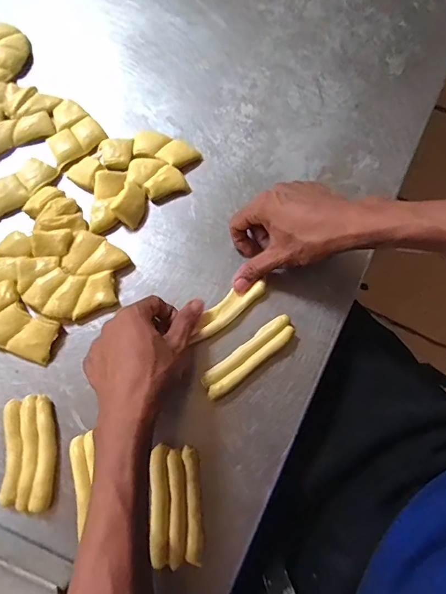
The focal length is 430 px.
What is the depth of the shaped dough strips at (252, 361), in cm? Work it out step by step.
Edge pixels: (206, 391), (291, 323)
Real size ~ 10.9 cm
Apparent size = sqrt((291 - 206)**2 + (391 - 323)**2) = 109 px
Depth = focal length * real size / apparent size = 430 * 10.9 / 109 = 43.0 cm
